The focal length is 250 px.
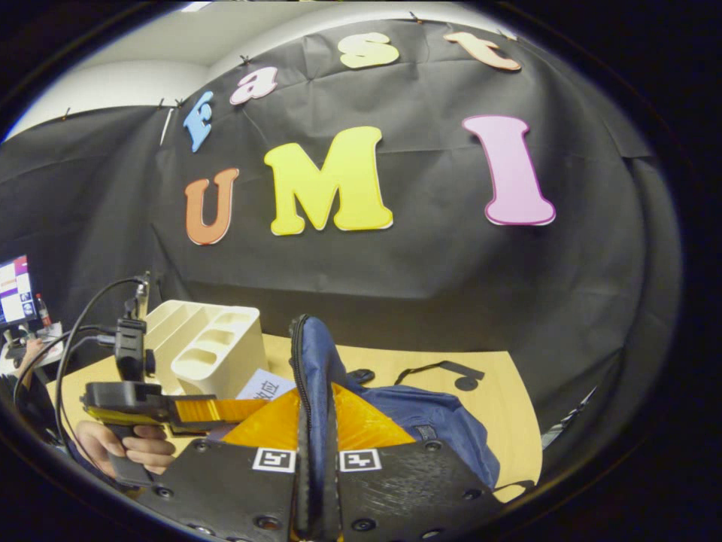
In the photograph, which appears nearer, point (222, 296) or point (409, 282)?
point (409, 282)

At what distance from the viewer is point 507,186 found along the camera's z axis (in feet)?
1.450

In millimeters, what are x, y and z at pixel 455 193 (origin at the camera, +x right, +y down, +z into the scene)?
(215, -195, 500)

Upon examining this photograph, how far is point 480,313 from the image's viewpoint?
54.7cm

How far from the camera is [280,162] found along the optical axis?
0.634m

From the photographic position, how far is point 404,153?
525mm

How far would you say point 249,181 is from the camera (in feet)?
2.255

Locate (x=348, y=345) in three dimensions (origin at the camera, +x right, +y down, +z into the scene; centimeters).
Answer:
(-3.0, 23.3, 66.4)

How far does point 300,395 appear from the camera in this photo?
4.28 inches

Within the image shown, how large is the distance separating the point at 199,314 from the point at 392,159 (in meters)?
0.611

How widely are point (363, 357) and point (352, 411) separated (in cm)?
53.4

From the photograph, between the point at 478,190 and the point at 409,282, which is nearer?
the point at 478,190

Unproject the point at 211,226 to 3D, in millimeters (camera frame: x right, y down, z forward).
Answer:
(-523, -198, 760)

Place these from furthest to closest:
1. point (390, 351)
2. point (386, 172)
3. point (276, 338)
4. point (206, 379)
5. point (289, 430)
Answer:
point (276, 338), point (390, 351), point (386, 172), point (206, 379), point (289, 430)

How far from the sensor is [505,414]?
345 mm

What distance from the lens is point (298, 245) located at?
652 mm

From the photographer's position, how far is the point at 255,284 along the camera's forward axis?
0.714 metres

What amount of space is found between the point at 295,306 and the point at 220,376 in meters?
0.369

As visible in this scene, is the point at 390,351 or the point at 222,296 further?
the point at 222,296

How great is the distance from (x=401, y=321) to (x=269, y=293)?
0.391 m

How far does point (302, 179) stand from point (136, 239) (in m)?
0.859

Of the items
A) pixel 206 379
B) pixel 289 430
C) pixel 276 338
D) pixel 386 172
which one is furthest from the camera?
pixel 276 338

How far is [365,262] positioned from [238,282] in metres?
0.437
